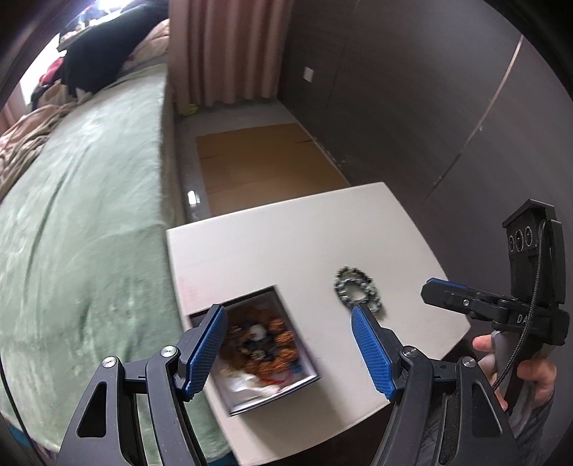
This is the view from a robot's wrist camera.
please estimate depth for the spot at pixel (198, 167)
101.1 centimeters or so.
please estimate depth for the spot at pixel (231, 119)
127.0 centimeters or so.
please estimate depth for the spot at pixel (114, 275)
26.3 centimeters or so.
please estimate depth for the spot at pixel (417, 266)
35.1 centimeters or so.
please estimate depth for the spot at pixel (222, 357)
23.0 centimeters or so.
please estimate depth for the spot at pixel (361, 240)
36.3 centimeters or so.
